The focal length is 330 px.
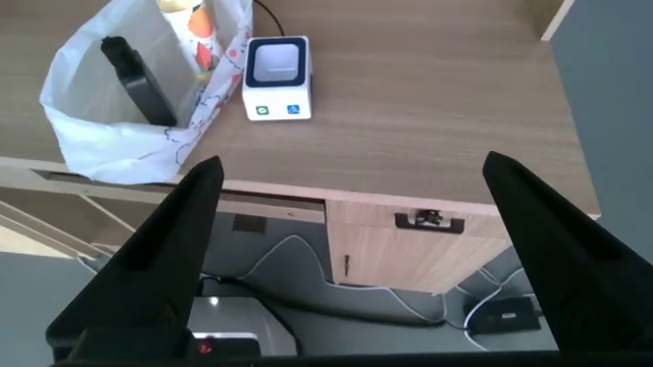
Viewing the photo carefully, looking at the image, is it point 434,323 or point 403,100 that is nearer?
point 403,100

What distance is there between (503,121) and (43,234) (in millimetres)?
1208

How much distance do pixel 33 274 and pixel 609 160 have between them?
2158 millimetres

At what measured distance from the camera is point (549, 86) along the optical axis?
542 mm

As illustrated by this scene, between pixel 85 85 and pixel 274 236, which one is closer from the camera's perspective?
pixel 85 85

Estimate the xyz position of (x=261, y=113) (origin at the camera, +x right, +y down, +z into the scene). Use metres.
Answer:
(-0.094, -0.101, 0.499)

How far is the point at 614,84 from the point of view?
1438 mm

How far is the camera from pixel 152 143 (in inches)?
16.98

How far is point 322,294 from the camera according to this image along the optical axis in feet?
3.610

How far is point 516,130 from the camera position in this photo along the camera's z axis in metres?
0.495

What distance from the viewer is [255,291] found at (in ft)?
3.666

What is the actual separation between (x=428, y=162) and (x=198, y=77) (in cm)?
39.6

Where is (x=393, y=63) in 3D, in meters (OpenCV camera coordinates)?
(0.119, -0.204, 0.578)

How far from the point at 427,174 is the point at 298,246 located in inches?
31.31

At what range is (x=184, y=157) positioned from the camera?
47.4 centimetres

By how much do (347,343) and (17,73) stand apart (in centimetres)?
102.0

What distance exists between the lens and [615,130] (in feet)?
4.361

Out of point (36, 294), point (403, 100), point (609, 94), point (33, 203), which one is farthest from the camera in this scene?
point (609, 94)

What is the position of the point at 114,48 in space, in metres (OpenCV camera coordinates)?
(-0.260, -0.165, 0.413)

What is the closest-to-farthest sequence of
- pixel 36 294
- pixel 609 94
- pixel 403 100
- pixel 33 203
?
pixel 403 100
pixel 33 203
pixel 36 294
pixel 609 94

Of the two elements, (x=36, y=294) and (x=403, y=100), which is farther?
(x=36, y=294)

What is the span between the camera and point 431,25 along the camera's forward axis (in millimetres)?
633

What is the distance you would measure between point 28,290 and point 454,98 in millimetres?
1456
